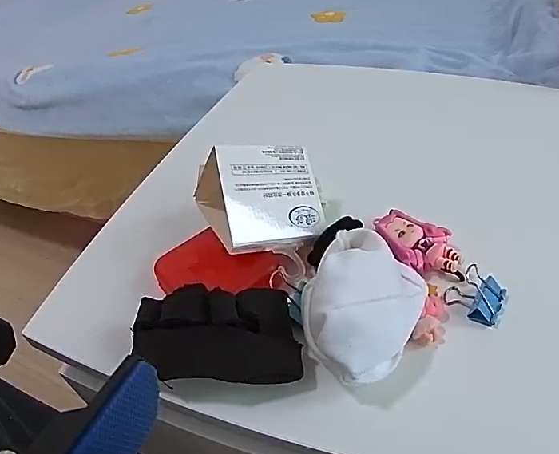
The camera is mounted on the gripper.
I need to know: is the pink doll at (415, 240) over 25 inches from the camera? Return a boolean.
false
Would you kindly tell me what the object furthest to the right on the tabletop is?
It is a blue binder clip with metal handles.
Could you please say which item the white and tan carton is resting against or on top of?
The carton is on top of the flat red item.
I want to know how far the blue binder clip at (487, 300) is from the camera. Roughly is fine. Write numbers in words.
ten inches
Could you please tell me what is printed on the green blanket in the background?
The blanket is actually light blue rather than green, and it has some yellow shapes on it.
depth from camera for point (80, 292)
Roughly is fine. Write numbers in words.
thirteen inches
